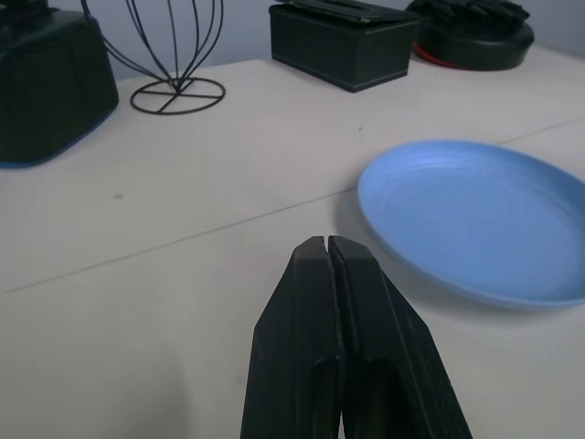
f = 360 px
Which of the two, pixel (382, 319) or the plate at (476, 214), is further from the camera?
plate at (476, 214)
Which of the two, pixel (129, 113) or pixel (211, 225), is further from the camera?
pixel (129, 113)
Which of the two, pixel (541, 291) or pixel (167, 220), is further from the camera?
pixel (167, 220)
